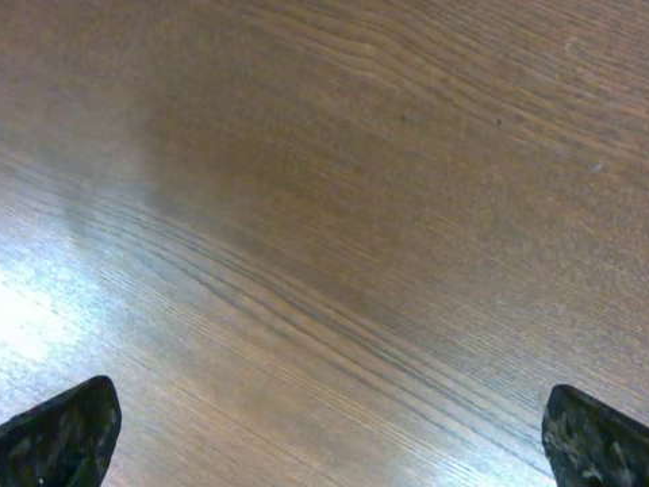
How much further from the camera does the surface at (223, 95) appear to be than the surface at (50, 418)?
[a] 13.0 centimeters [b] 20.2 centimeters [c] 48.6 centimeters [d] 31.3 centimeters
b
Compared with the surface at (95, 345), is the surface at (392, 434) closer to the camera?
[a] Yes [b] No
a
Could you tell me how far apart the surface at (306, 50) and the surface at (50, 418) really are?
[a] 52.1 centimeters [b] 24.0 centimeters [c] 11.0 centimeters
b
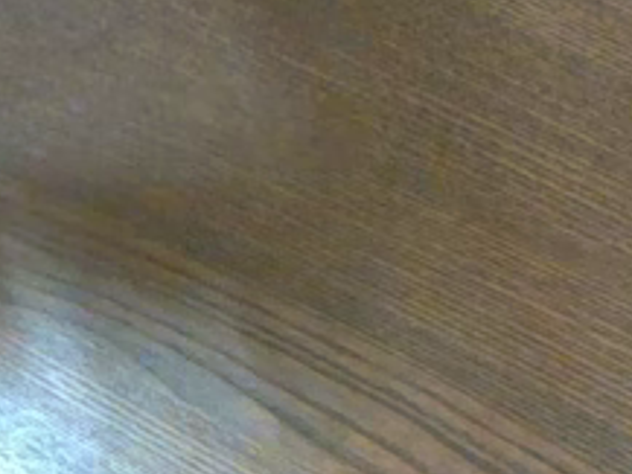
How much further from the camera does the surface at (13, 146) appear to be than the surface at (496, 242)?
[a] 4.8 centimeters [b] 7.0 centimeters
b
Compared with the surface at (624, 341), is the surface at (333, 344) closer to the camera?
[a] No [b] Yes
a
Could you tell me how far apart the surface at (129, 251) and the surface at (589, 431) really are?
[a] 15.3 centimeters [b] 31.0 centimeters
a
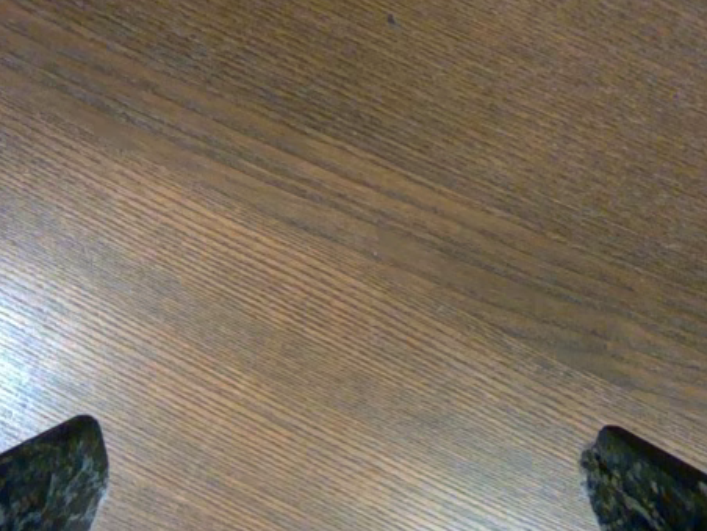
Could you tell me how far apart the surface at (479, 215) and the surface at (527, 19) really are?
[a] 6.6 centimeters [b] 3.4 centimeters
a
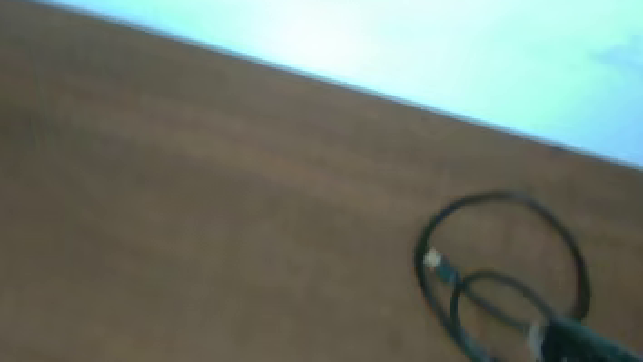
Could you tell me how far apart the surface at (511, 330) and the surface at (128, 191) really are?
[a] 22.0 centimeters [b] 37.8 centimeters
b
